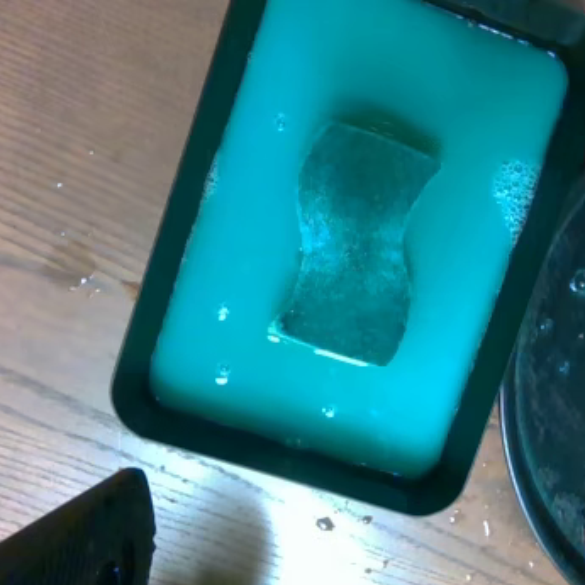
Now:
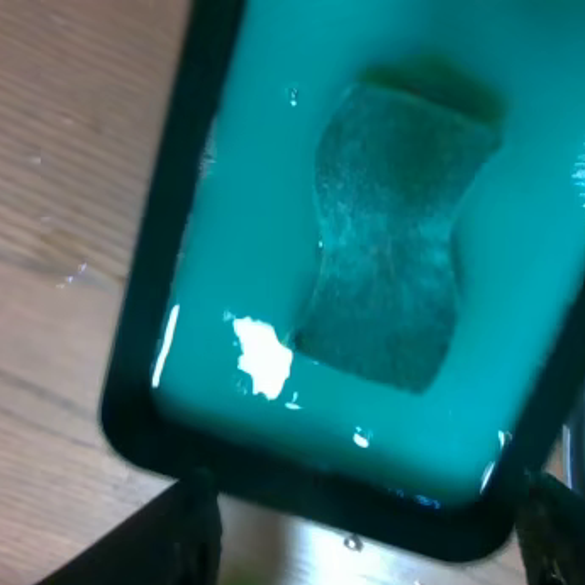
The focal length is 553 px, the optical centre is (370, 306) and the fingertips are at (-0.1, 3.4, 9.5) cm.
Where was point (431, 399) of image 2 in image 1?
[393, 370]
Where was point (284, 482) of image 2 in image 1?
[267, 452]
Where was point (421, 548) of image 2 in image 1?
[388, 504]
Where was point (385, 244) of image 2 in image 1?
[355, 241]
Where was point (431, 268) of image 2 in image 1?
[389, 263]
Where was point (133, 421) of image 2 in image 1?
[138, 403]
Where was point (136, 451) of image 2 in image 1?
[141, 425]
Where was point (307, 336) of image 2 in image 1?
[292, 317]
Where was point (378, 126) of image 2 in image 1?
[348, 153]
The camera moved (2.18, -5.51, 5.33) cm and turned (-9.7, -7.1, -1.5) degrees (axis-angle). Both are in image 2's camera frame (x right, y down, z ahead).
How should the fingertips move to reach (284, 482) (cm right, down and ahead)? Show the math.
Same point in image 1: (267, 452)
Lens distortion: small
Corrected for the turn = (267, 452) rotated by (9.7, 7.1, 1.5) degrees = (336, 352)
Shift in y = 352 - 482 = -130 px
Pixels from centre = 352 - 306 = 46 px
Depth = (focal length * move down - pixels from centre * move ahead) / shift = (553 * (-5.51) - 46 * 5.33) / (-130) = (-3047.03 - 245.18) / (-130) = -3292.21 / (-130) = 25.3 cm
Right of the camera = (x - centre x) * depth / focal length = (284 - 370) * 25.3 / 553 = -3.9 cm
Down from the camera = (y - centre y) * depth / focal length = (482 - 306) * 25.3 / 553 = 8.1 cm
From the fingertips = (right, down, depth) - fingertips = (-3.9, 8.1, 25.3) - (-0.1, 3.4, 9.5) = (-3.8, 4.7, 15.8) cm
Between the fingers? no
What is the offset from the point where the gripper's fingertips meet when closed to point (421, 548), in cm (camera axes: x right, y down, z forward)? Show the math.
Same point in image 1: (388, 504)
Lens distortion: small
Corrected for the turn = (388, 504) rotated by (9.7, 7.1, 1.5) degrees = (451, 406)
Shift in y = 406 - 548 = -142 px
Pixels from centre = 406 - 306 = 100 px
Depth = (focal length * move down - pixels from centre * move ahead) / shift = (553 * (-5.51) - 100 * 5.33) / (-142) = (-3047.03 - 533) / (-142) = -3580.03 / (-142) = 25.2 cm
Right of the camera = (x - centre x) * depth / focal length = (421 - 370) * 25.2 / 553 = 2.3 cm
Down from the camera = (y - centre y) * depth / focal length = (548 - 306) * 25.2 / 553 = 11.0 cm
From the fingertips = (right, down, depth) - fingertips = (2.3, 11.0, 25.2) - (-0.1, 3.4, 9.5) = (2.4, 7.6, 15.7) cm
Between the fingers? no
